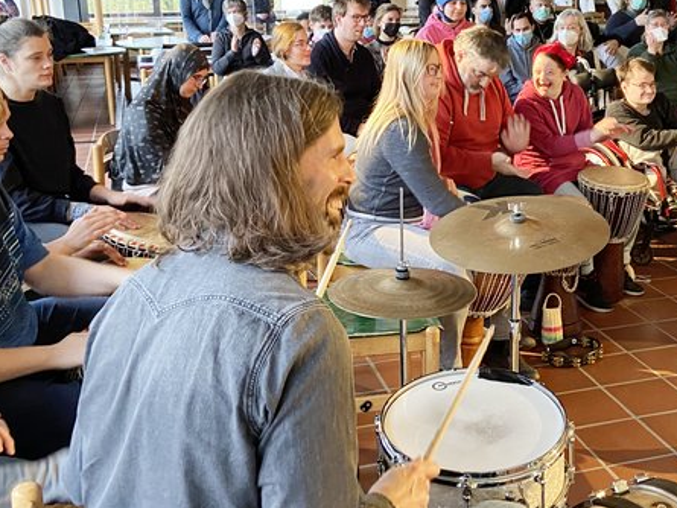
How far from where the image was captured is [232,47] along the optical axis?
7068mm

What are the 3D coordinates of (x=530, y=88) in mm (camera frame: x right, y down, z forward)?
(891, -768, 4176)

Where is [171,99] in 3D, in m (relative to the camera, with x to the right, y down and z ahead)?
(-0.71, -0.66, 3.97)

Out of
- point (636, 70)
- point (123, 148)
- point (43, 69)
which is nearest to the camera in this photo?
point (43, 69)

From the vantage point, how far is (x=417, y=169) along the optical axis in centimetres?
313

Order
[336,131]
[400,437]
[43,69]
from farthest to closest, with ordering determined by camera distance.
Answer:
[43,69] → [400,437] → [336,131]

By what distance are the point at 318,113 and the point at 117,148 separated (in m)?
2.89

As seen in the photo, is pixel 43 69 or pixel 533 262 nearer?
pixel 533 262

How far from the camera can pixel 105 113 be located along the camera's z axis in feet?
31.7

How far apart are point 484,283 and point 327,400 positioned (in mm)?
2139

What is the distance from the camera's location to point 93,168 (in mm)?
3898

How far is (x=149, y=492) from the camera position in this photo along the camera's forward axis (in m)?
1.18

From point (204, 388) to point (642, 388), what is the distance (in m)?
2.53

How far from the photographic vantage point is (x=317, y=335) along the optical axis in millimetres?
1121

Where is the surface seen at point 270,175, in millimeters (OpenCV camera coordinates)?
(-87, -101, 1192)

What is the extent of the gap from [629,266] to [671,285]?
249mm

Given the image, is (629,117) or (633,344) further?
(629,117)

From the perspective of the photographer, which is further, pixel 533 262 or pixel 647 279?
pixel 647 279

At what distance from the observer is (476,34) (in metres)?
3.70

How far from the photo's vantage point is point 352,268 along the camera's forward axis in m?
3.29

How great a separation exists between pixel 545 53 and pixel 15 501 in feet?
11.3

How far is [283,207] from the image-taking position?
119cm

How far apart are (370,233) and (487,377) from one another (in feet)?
3.99
